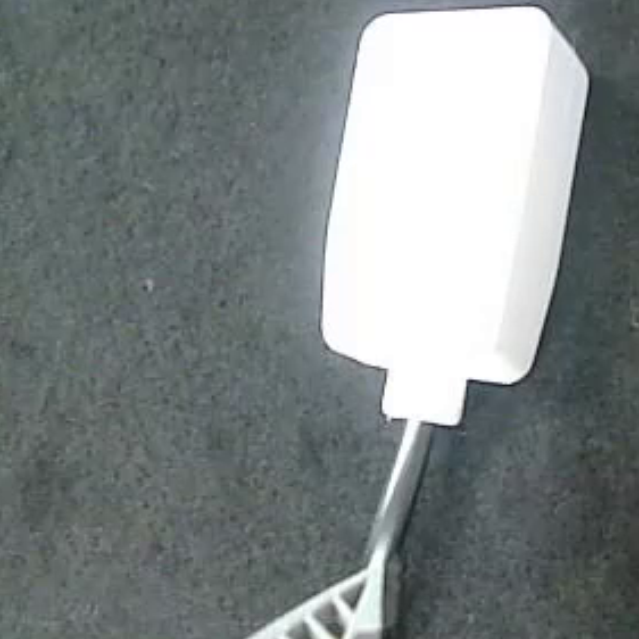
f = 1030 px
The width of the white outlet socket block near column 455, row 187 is 34 mm.
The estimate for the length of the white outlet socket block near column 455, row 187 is 58 mm.
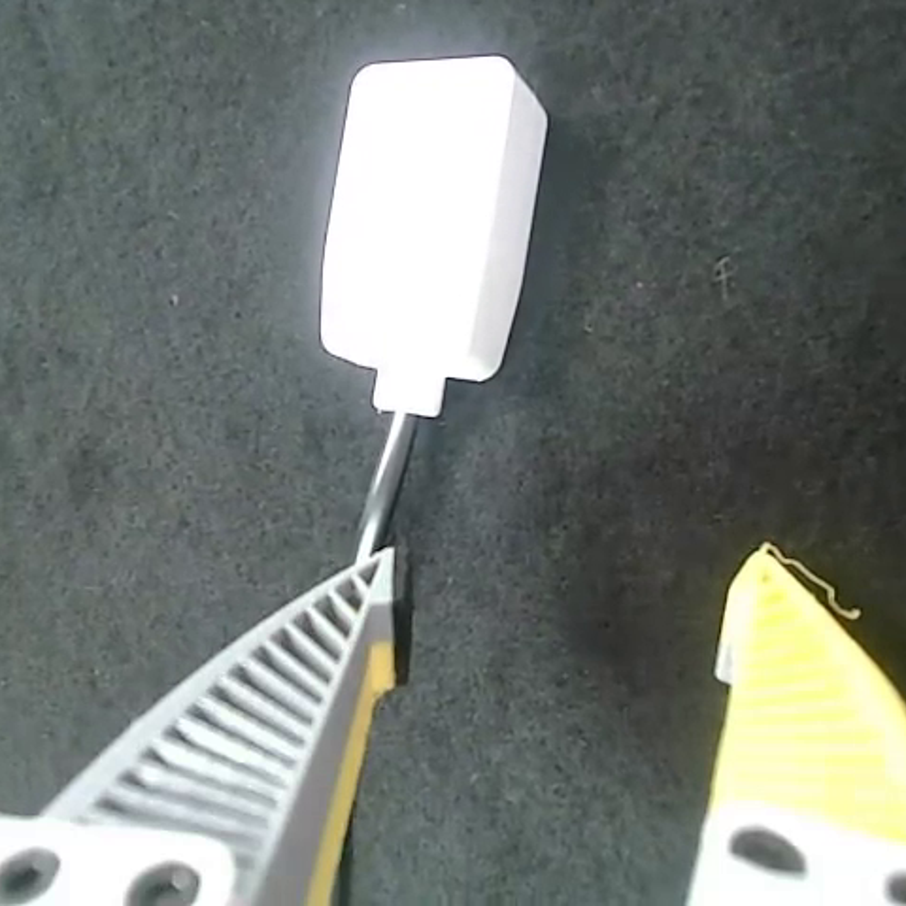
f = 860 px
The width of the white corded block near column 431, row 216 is 34 mm.
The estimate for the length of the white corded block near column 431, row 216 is 57 mm.
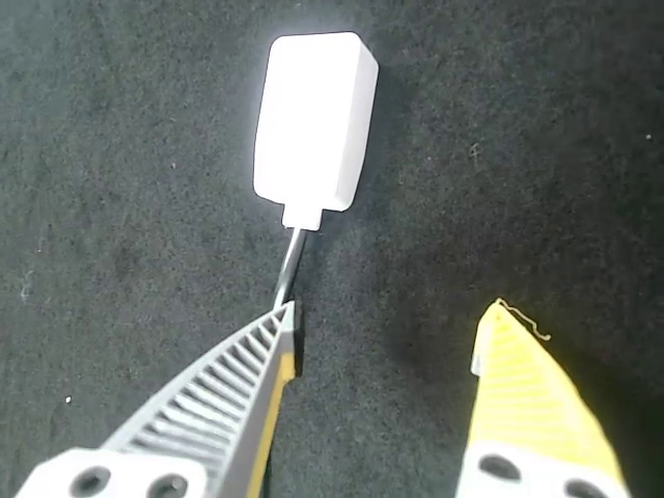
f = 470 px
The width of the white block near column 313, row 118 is 34 mm.
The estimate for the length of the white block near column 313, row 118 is 58 mm.
